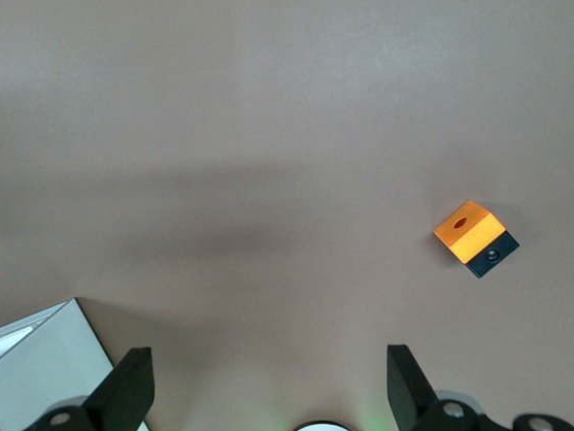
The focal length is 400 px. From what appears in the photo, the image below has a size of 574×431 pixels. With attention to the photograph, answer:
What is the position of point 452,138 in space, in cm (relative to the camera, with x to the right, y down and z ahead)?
(23.9, -11.0, 56.4)

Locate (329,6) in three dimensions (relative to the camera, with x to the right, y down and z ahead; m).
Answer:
(0.057, -0.280, 0.526)

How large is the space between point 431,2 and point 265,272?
0.453 metres

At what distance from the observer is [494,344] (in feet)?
2.129

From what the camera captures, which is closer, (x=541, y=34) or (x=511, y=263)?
(x=541, y=34)

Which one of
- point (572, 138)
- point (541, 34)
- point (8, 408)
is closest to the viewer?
point (8, 408)

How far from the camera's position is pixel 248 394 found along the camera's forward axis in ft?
2.293

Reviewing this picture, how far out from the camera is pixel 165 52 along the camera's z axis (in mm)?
554

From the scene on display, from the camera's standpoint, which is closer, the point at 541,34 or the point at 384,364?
the point at 541,34

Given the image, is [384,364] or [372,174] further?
[384,364]

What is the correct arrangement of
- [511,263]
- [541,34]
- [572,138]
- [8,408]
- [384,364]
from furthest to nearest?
[384,364] > [511,263] > [572,138] > [541,34] > [8,408]

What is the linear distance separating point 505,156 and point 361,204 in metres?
0.219

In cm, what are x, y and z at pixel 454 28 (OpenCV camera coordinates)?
(22.7, -25.3, 52.4)

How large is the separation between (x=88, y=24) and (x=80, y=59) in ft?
0.160

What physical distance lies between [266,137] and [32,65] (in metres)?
0.349

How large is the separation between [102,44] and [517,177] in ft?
2.052

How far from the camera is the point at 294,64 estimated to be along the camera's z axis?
0.549m

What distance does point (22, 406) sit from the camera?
0.503m

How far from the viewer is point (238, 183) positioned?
59.9 centimetres

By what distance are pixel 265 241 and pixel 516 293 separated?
16.01 inches

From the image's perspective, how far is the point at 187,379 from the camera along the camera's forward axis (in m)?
0.697

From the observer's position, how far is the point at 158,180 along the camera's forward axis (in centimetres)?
60.5

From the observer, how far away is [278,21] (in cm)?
53.5
